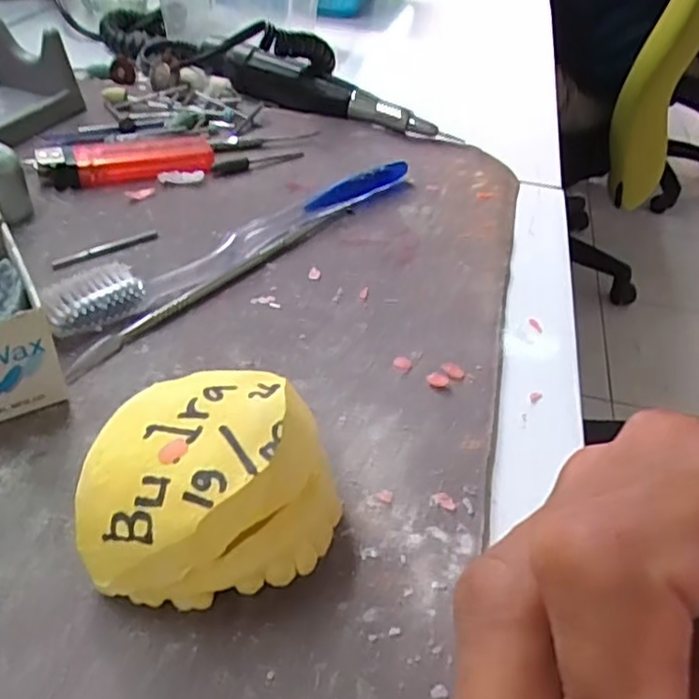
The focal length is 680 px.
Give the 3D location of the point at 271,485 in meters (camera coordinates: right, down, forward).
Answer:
(-0.018, 0.031, 0.151)

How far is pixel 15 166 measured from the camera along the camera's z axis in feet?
0.914

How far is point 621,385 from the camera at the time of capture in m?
1.355

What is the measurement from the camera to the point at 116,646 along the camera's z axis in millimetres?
153

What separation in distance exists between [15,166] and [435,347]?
18.8 cm

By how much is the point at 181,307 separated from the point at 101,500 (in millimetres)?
103

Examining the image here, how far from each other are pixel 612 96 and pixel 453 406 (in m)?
1.176

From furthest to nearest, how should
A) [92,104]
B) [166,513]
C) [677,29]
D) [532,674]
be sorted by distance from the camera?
[677,29] → [92,104] → [166,513] → [532,674]

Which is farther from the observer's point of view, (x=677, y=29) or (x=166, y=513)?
(x=677, y=29)

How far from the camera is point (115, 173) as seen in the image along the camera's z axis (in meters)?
0.314

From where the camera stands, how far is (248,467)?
0.151 m

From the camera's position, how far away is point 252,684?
0.148 m

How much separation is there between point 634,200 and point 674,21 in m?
0.335

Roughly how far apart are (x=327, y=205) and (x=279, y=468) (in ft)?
0.573

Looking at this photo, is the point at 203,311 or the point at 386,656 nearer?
the point at 386,656

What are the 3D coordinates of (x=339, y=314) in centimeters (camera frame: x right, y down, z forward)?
(-0.4, -1.3, 25.3)

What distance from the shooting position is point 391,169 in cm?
32.8

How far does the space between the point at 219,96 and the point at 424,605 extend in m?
0.310

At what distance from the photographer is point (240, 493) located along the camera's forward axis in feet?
0.485

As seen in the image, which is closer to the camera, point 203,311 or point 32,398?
point 32,398

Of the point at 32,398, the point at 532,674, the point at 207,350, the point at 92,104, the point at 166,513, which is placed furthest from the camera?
the point at 92,104

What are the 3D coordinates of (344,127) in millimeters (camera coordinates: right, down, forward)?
(-3, -124, 379)

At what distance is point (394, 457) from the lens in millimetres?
200
